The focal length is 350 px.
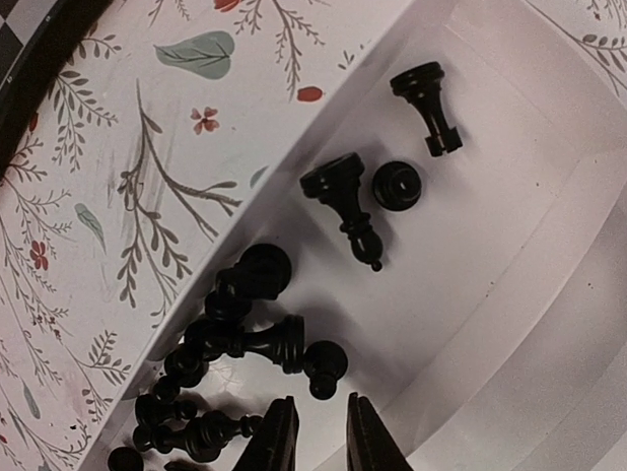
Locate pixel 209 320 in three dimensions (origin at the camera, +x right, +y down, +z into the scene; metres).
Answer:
(-0.034, 0.027, 0.107)

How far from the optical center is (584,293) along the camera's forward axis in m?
0.107

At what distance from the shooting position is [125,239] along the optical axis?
4.73 inches

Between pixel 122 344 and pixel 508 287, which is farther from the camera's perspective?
pixel 122 344

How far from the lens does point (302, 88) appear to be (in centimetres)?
11.0

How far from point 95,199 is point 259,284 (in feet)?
0.258

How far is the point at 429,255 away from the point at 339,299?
3.4 cm

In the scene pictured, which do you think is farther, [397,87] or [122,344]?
[122,344]

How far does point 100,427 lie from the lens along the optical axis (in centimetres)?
13.3

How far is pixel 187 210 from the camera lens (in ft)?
0.384

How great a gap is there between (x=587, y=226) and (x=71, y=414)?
0.236 m

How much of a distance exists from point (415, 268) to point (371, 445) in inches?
2.39

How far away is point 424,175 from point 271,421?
3.41 inches

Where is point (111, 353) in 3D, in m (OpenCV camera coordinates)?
(-0.088, 0.051, 0.127)

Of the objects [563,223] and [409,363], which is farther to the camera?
[409,363]

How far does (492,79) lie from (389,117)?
0.042 m

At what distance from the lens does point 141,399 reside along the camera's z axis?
0.115m

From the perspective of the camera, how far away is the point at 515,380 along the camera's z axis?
0.112m

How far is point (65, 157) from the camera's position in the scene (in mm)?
119

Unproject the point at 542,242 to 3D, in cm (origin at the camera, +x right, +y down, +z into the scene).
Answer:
(7.7, 0.2, 9.9)

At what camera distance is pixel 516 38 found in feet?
0.260
